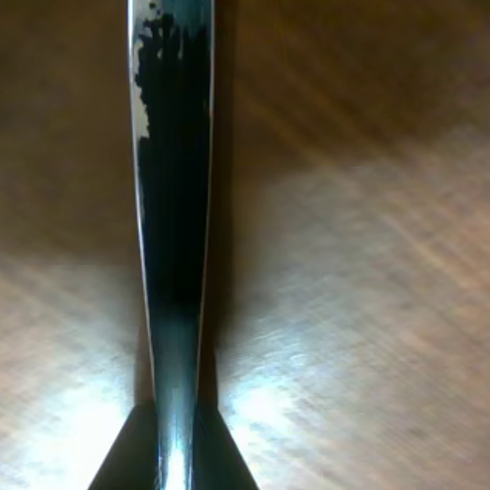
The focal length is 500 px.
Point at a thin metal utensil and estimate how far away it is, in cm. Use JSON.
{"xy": [184, 184], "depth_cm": 7.3}
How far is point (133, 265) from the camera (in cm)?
8.2
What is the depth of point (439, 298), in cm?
8.3
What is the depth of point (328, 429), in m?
0.097
